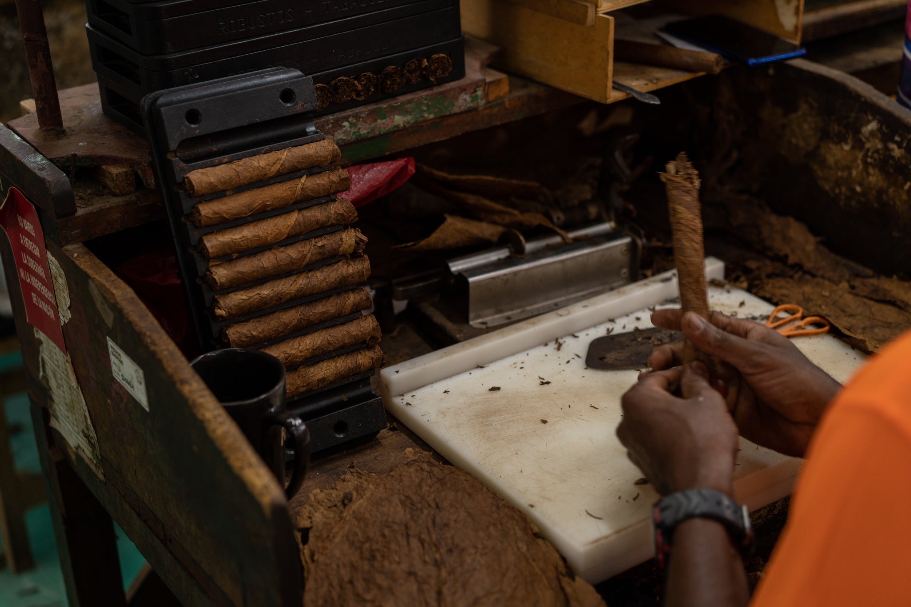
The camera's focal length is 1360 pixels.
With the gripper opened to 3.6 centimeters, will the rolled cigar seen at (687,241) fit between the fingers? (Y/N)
Y.
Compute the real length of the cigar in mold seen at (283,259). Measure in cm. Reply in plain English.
The longest side of the cigar in mold seen at (283,259) is approximately 12.2 centimeters.
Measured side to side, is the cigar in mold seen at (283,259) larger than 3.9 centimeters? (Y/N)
N.
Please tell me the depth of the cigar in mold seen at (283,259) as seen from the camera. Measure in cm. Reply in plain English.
The cigar in mold seen at (283,259) lies at roughly 99.9 centimeters from the camera.
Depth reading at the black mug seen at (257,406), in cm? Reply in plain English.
Looking through the camera, the black mug seen at (257,406) is about 92.5 centimeters away.
